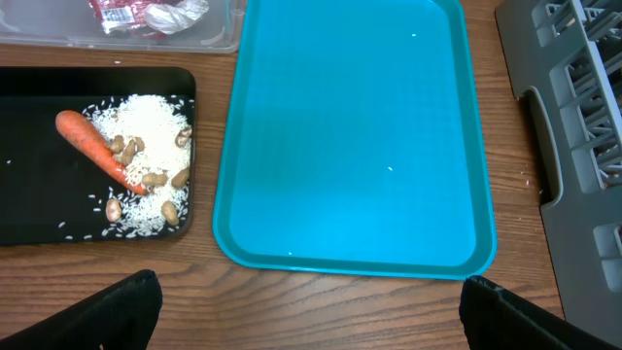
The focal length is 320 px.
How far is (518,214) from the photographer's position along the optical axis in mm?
370

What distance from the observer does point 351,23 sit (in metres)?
0.436

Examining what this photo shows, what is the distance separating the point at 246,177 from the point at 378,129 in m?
0.168

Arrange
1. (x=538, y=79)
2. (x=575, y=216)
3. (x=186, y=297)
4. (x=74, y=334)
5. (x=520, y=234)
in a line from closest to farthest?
1. (x=74, y=334)
2. (x=186, y=297)
3. (x=575, y=216)
4. (x=520, y=234)
5. (x=538, y=79)

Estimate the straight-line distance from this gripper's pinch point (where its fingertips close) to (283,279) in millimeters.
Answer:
237

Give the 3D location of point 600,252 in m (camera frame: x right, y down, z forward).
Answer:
(0.282, 0.075, 0.306)

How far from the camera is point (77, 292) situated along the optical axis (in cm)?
29.6

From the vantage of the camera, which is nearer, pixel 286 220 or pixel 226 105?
pixel 286 220

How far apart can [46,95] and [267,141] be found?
0.844 feet

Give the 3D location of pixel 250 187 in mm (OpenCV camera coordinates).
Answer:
(-67, 12, 345)

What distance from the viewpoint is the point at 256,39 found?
0.410 m

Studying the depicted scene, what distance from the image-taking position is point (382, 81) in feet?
1.342

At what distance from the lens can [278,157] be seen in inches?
14.16

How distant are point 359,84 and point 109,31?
0.311 meters

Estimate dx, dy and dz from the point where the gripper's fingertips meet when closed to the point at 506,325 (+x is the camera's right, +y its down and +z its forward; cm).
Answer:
(4.7, 0.2, -2.1)

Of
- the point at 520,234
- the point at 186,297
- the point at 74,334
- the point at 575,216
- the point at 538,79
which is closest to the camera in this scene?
the point at 74,334

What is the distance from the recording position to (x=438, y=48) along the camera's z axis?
0.437 m

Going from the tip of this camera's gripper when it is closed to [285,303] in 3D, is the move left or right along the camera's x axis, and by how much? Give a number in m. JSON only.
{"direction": "left", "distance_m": 0.025}

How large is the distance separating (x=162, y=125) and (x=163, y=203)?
0.296 ft

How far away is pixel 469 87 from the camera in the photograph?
0.406 m

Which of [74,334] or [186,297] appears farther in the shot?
[186,297]

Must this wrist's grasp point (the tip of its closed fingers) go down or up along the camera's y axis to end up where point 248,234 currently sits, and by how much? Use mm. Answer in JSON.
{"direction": "down", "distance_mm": 28}

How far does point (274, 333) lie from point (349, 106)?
0.267 metres

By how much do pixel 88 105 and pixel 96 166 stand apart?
7.8 cm

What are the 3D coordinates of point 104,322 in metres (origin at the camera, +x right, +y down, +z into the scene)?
(-0.047, 0.033, 0.071)

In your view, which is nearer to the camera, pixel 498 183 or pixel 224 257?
pixel 224 257

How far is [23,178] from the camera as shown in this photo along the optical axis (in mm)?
324
